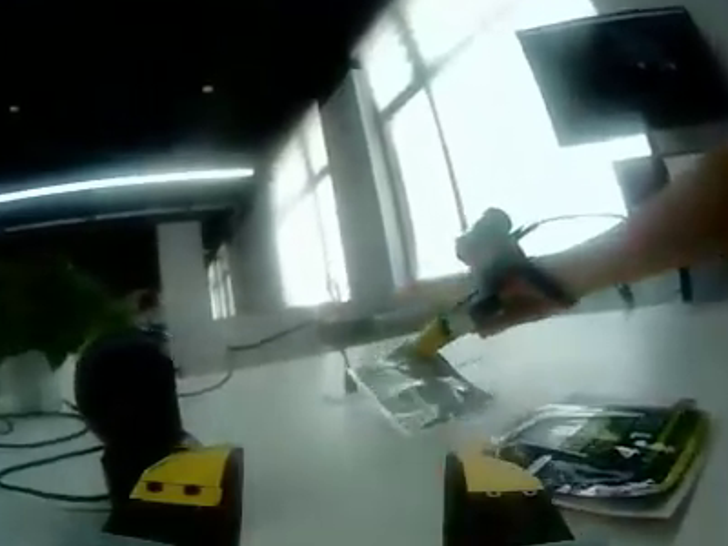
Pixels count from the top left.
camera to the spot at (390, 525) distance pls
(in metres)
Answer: About 0.215 metres from the camera.
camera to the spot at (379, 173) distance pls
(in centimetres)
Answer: I'd estimate 259.0 centimetres.
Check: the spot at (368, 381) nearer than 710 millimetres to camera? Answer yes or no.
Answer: Yes.
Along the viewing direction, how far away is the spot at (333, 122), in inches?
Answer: Looks like 116.3 inches.
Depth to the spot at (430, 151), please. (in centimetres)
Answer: The spot at (430, 151) sits about 216.2 centimetres away.
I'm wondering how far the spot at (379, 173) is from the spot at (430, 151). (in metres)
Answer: Close to 0.513 metres.
